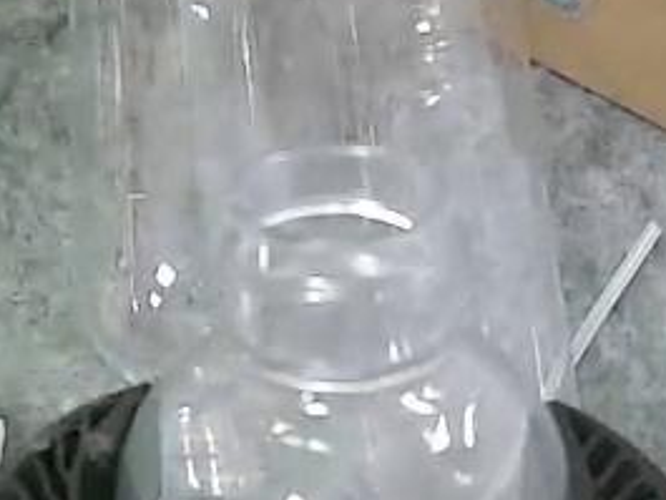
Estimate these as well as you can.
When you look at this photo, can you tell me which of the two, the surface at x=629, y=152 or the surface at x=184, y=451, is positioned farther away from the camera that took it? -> surface at x=629, y=152
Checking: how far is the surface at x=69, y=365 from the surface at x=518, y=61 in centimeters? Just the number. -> 10.6
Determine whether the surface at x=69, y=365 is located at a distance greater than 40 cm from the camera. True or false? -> False.
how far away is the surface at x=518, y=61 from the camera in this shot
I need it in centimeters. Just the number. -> 22.7
